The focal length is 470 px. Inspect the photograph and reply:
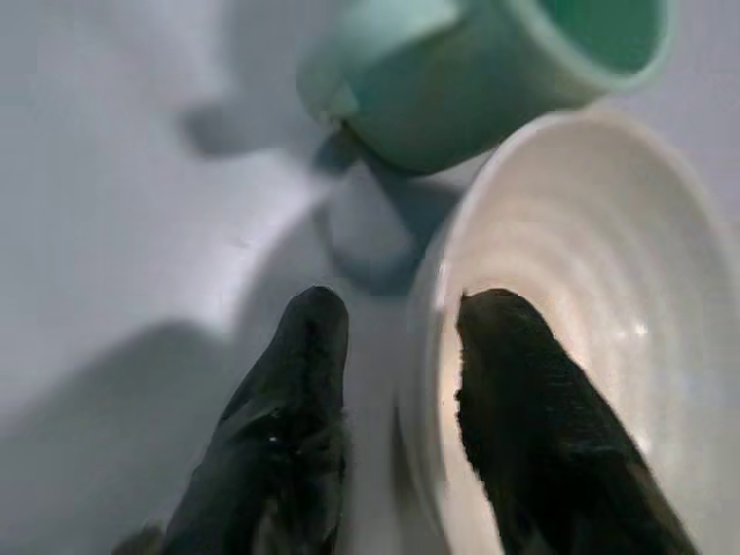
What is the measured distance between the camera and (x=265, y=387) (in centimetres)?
6.9

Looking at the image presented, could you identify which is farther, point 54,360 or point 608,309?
point 608,309

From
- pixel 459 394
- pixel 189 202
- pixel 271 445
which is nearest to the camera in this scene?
pixel 271 445

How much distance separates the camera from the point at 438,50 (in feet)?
0.378

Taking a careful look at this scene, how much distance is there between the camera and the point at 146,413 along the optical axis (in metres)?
0.124

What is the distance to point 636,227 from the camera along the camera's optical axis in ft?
0.570

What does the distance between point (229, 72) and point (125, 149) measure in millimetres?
43

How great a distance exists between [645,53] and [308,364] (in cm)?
12.9

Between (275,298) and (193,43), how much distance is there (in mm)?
84

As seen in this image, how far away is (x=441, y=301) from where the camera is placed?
0.096m

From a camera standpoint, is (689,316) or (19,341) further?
(689,316)

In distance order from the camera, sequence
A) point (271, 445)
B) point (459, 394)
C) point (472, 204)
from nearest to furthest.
point (271, 445) → point (459, 394) → point (472, 204)

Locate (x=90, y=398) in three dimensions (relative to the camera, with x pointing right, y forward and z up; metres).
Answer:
(-0.071, 0.118, -0.032)

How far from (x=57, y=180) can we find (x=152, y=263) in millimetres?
31

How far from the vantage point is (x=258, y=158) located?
0.151m

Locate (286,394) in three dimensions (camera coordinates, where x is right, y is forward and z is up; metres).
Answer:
(-0.012, 0.067, -0.017)

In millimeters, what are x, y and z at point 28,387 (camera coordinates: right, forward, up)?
(-82, 112, -28)

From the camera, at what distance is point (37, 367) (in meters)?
0.114

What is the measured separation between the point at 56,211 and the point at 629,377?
0.681 feet

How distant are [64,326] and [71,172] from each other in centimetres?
4.1

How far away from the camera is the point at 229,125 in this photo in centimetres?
14.8

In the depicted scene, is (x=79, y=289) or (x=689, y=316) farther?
(x=689, y=316)

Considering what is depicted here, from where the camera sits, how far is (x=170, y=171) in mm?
137
